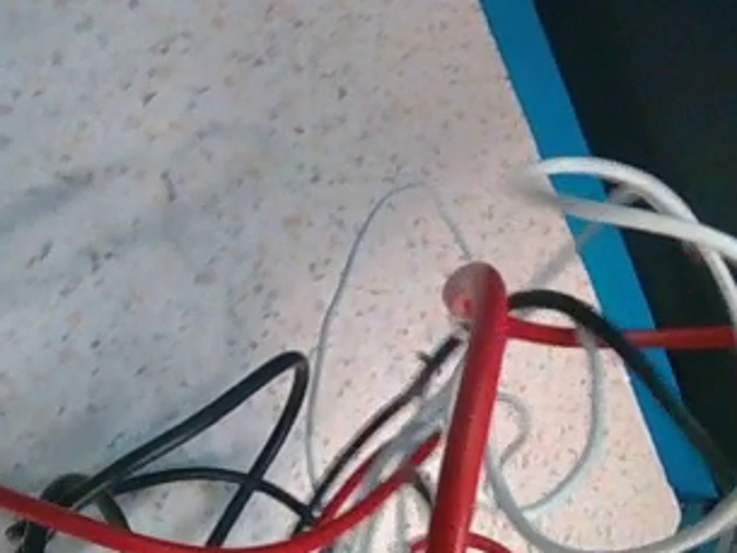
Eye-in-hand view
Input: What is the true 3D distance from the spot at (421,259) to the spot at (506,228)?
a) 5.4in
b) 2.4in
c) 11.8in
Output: b
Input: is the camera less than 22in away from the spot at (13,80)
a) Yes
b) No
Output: a
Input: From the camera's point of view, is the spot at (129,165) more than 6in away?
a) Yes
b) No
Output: a
